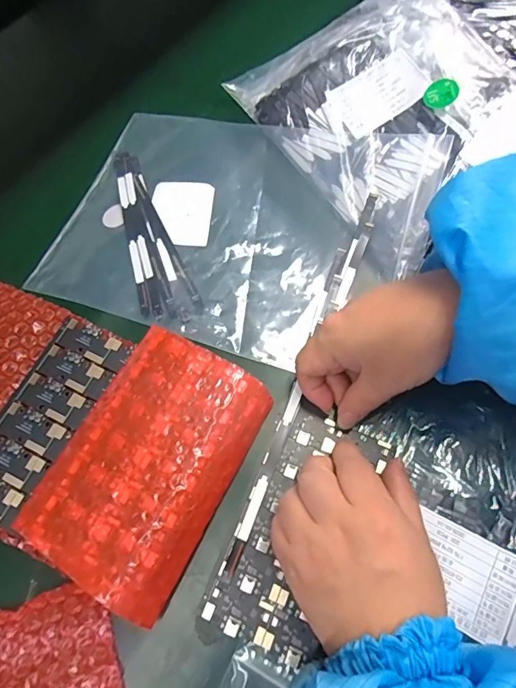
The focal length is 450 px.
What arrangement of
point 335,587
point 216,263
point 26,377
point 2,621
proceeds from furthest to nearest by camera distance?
1. point 216,263
2. point 26,377
3. point 2,621
4. point 335,587

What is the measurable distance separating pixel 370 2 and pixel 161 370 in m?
0.370

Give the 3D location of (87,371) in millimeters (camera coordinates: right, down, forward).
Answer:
(-117, 18, 305)

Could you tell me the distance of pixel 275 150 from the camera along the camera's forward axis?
378 mm

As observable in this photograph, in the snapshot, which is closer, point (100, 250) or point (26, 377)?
point (26, 377)

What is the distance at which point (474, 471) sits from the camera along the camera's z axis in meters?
0.277

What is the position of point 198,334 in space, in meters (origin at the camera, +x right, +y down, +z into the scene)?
(-0.043, -0.007, 0.316)

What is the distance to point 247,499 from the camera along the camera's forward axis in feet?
0.909

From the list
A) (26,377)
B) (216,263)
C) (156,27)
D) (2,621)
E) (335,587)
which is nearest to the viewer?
(335,587)

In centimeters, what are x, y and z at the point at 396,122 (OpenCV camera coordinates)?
(11.0, -17.6, 35.0)

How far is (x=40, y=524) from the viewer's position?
25.3 cm

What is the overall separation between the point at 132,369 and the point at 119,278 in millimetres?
82

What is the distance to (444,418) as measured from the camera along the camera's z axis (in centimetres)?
29.3

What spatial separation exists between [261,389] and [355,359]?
0.064 metres

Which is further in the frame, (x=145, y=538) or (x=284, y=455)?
(x=284, y=455)

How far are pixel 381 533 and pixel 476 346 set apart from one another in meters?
0.103

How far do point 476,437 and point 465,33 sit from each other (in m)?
0.359

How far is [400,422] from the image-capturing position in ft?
0.965

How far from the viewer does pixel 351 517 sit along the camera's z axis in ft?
0.758

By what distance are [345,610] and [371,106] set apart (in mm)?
351

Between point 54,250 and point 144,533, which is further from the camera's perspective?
point 54,250

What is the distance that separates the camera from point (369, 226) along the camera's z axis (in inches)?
13.03

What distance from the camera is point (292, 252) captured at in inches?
13.59
